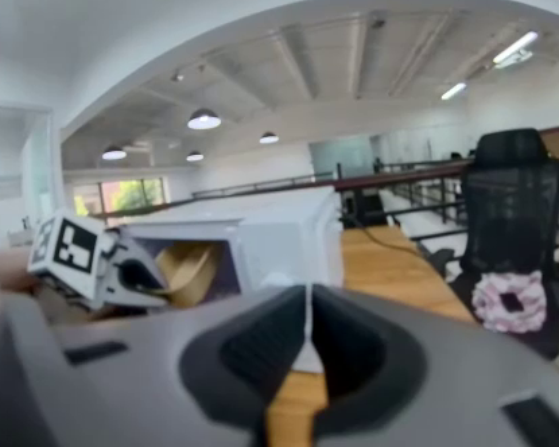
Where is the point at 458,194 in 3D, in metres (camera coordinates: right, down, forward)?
(2.312, -0.287, 2.012)

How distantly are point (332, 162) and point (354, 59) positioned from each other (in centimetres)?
259.4

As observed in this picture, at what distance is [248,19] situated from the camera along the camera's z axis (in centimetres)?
92.4

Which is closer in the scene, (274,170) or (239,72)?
(239,72)

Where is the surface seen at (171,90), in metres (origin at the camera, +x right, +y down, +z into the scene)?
(-2.323, -2.599, 3.426)

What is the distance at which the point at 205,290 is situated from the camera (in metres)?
0.347

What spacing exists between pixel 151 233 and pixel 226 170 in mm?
5457

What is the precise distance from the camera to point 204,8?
950mm

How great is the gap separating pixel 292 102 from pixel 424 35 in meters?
3.514

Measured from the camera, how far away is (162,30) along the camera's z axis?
108.8 cm

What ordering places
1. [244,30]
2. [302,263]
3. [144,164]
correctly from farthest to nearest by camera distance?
[144,164]
[244,30]
[302,263]

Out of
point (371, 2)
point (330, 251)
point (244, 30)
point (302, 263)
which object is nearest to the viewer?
point (302, 263)

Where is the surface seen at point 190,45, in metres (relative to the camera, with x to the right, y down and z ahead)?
(-0.713, -1.260, 1.098)

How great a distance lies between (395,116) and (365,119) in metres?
0.782

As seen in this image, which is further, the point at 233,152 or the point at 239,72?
the point at 233,152

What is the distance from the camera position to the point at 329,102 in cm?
454.3

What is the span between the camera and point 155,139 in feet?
16.414

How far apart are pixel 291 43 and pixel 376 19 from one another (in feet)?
5.631

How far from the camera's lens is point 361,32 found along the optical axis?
7.393ft

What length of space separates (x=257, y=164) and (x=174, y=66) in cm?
397.1

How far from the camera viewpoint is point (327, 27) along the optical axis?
2.284 meters

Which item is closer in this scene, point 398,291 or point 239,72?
point 398,291

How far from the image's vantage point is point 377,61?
9.990 feet
